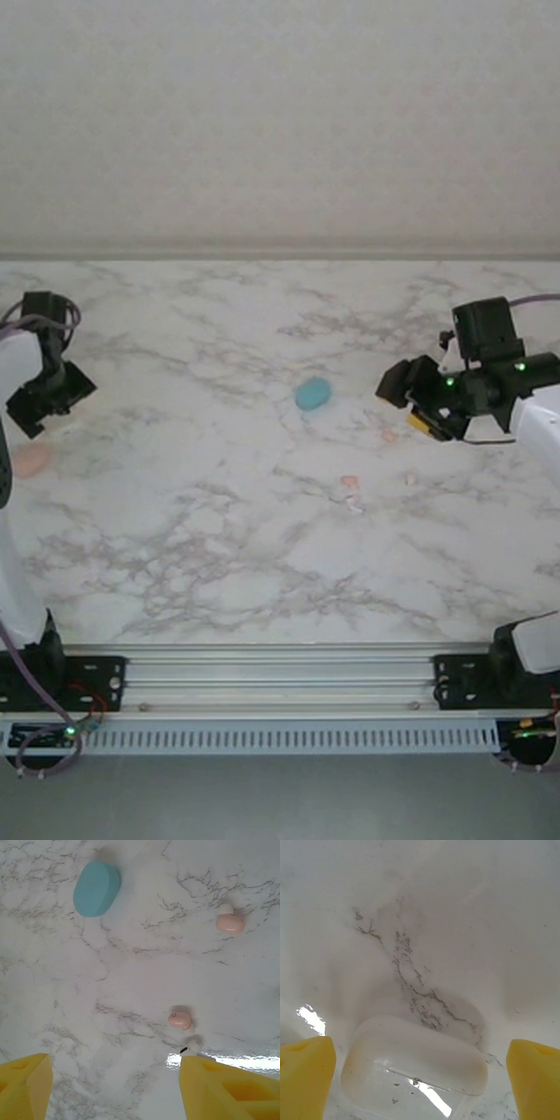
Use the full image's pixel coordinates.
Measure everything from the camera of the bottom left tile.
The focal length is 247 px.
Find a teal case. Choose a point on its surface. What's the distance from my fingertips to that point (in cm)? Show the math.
Where the fingertips would meet: pixel (118, 1062), depth: about 9.4 cm
Teal case: pixel (97, 888), depth: about 25.0 cm
Ahead = object depth - fingertip depth = 25.0 - 9.4 = 15.6 cm
Right of the fingertips: about -2.0 cm
Down from the fingertips: about -11.7 cm
Straight-line distance = sqrt(ahead^2 + right^2 + down^2) = sqrt(15.6^2 + (-2.0)^2 + (-11.7)^2) = 19.6 cm
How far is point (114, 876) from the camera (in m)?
0.246
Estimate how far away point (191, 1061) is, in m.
0.081
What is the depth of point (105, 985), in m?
0.303
